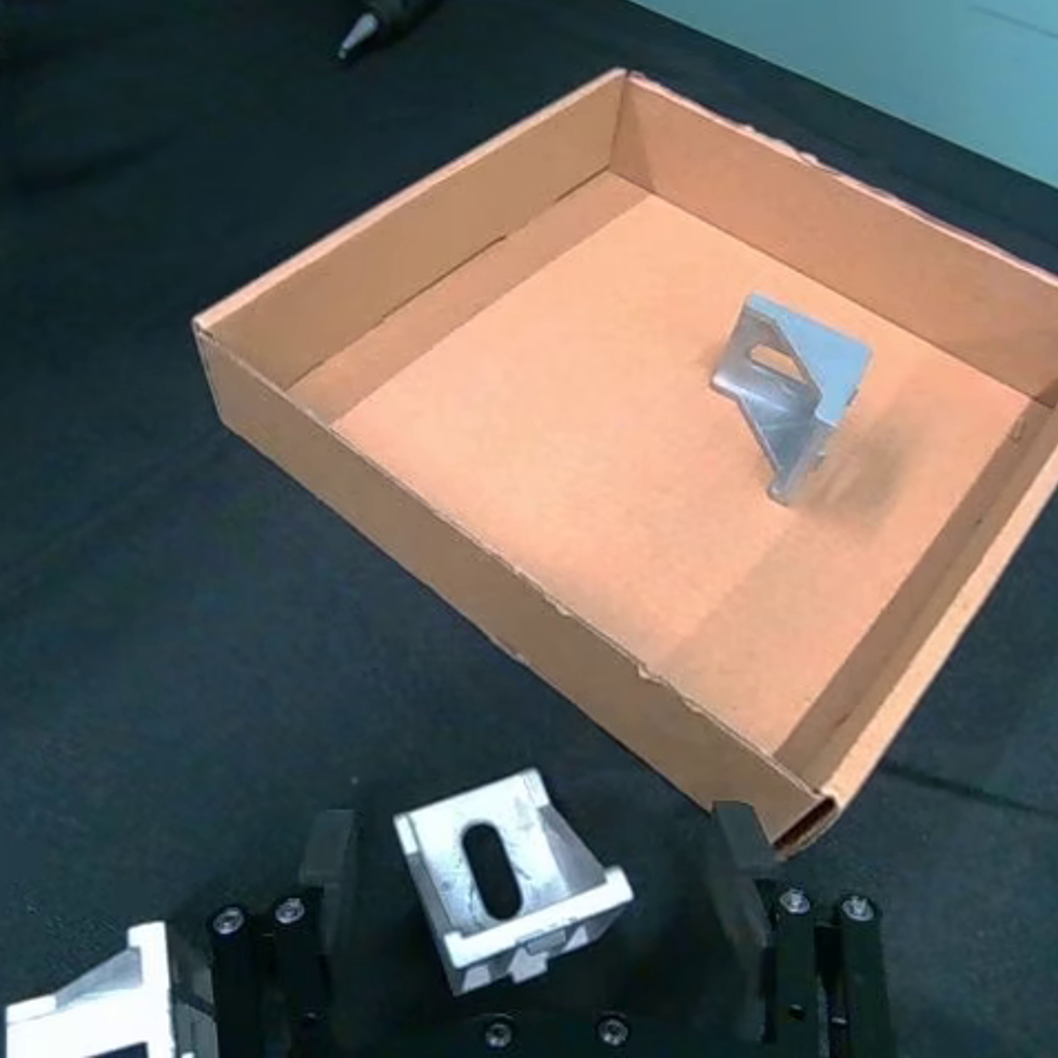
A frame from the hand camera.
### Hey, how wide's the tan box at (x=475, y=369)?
About 198 mm.

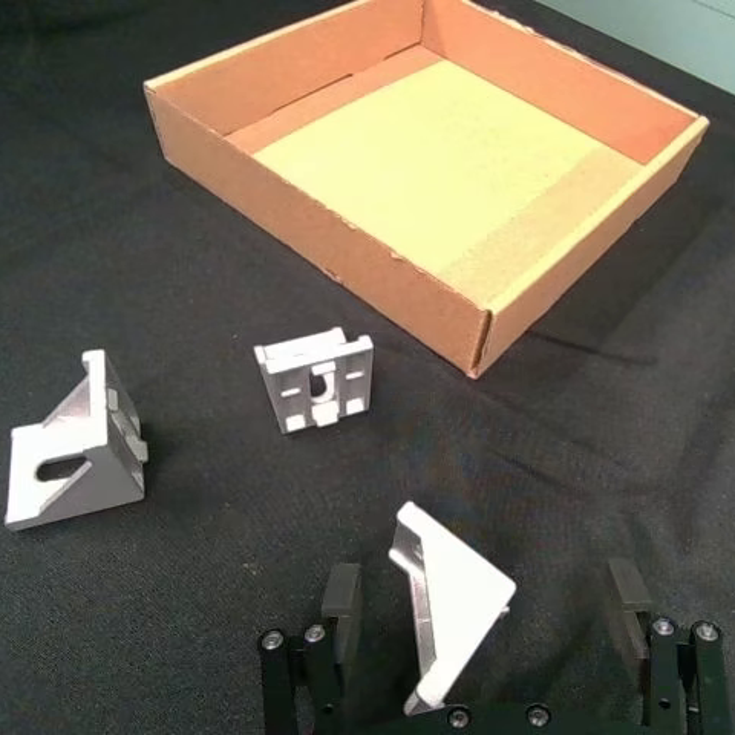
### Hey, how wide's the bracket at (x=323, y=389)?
About 35 mm.

